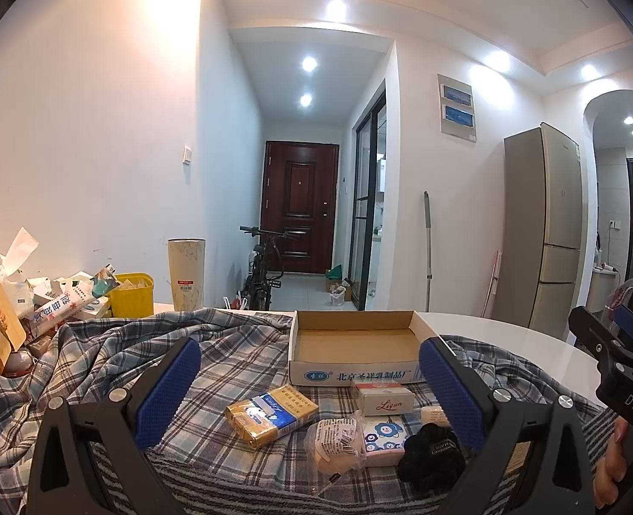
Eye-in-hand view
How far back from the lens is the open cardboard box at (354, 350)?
42.4 centimetres.
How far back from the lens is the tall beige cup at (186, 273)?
47.9 centimetres.
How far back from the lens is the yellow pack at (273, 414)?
22.6 centimetres.
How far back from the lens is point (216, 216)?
192.9 centimetres.
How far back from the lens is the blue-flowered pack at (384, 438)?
20.0 centimetres.
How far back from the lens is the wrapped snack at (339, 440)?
16.8 centimetres.
